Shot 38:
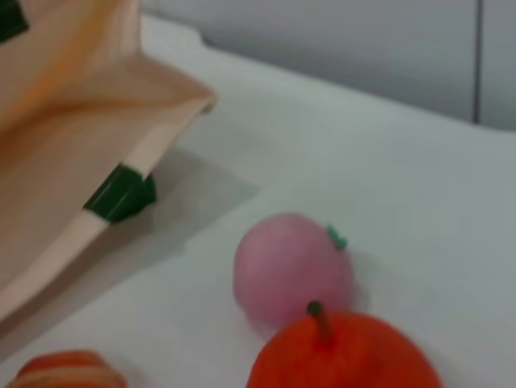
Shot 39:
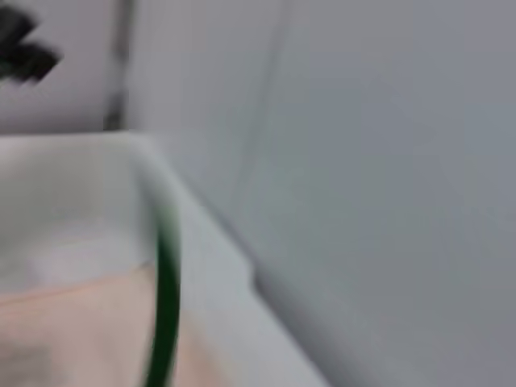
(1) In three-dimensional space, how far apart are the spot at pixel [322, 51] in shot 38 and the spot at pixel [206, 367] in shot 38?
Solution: Approximately 32.8cm
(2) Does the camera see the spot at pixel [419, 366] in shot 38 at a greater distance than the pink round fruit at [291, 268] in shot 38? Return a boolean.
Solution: False
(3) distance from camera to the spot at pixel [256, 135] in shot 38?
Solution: Approximately 50.8cm
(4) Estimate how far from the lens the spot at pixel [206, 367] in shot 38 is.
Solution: Approximately 35.0cm
